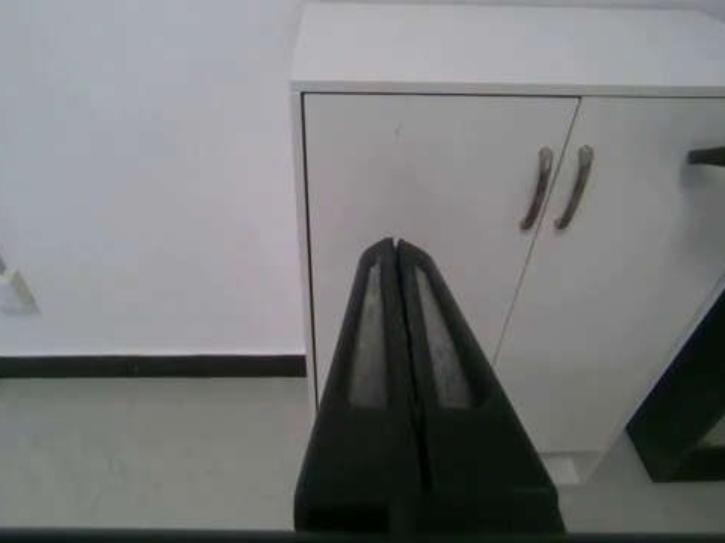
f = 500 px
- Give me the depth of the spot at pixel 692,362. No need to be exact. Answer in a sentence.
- The spot at pixel 692,362 sits 80 centimetres from the camera.
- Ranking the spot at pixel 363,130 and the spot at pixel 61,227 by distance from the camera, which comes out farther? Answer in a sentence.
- Of the spot at pixel 363,130 and the spot at pixel 61,227, the one farther from the camera is the spot at pixel 61,227.
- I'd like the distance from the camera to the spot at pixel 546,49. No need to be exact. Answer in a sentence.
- In this image, the depth of the spot at pixel 546,49 is roughly 48 centimetres.
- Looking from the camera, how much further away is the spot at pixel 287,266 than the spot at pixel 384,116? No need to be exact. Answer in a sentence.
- The spot at pixel 287,266 is farther from the camera than the spot at pixel 384,116 by 45 centimetres.
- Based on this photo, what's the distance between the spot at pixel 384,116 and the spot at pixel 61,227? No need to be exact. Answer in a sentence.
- The estimated distance from the spot at pixel 61,227 to the spot at pixel 384,116 is 63 centimetres.
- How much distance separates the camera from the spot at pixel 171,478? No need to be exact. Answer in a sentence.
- The camera is separated from the spot at pixel 171,478 by 89 centimetres.
